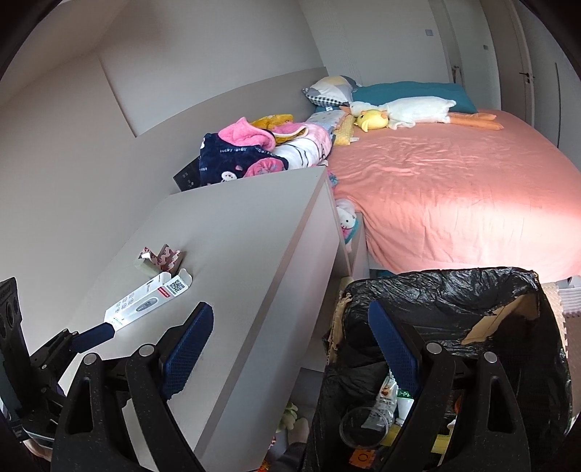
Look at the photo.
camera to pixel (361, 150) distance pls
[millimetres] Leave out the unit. 1032
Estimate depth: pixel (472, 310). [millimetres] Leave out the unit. 248
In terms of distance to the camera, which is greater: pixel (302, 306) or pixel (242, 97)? pixel (242, 97)
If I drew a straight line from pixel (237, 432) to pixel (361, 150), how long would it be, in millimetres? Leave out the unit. 1177
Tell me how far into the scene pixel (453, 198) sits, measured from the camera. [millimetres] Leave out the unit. 616
